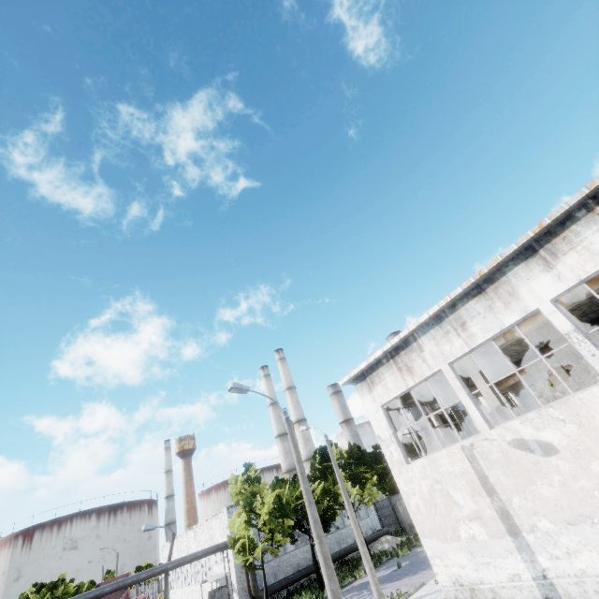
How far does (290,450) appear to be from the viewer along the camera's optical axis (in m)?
55.7

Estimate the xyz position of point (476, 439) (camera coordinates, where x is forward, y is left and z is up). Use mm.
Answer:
(10930, -6472, -5106)

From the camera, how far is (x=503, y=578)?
9836 mm

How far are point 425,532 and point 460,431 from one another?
24852mm

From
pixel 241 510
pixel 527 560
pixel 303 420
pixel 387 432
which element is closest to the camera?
pixel 527 560

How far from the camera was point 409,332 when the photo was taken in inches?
523

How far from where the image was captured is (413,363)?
43.8 ft

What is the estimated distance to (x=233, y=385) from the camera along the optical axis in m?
12.7

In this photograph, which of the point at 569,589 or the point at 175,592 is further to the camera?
the point at 175,592

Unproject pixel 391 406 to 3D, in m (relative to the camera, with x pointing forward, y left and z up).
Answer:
(15.98, -4.92, -5.72)

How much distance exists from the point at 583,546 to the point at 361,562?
1043 inches

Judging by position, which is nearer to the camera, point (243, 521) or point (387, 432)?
point (387, 432)

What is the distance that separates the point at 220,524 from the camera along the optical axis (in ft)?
97.1

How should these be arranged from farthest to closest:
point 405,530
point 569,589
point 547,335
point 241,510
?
point 405,530, point 241,510, point 547,335, point 569,589

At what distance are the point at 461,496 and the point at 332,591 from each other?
18.4 ft

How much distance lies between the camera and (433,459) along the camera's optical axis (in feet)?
39.8

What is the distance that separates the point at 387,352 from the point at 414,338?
1559 millimetres

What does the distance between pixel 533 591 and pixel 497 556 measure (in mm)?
1079

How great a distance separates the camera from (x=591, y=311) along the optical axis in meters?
20.2

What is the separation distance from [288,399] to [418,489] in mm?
44701

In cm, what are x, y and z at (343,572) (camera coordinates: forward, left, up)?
(2666, -396, -2428)

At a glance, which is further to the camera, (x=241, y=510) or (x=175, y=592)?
(x=175, y=592)

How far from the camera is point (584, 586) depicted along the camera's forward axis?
8328mm
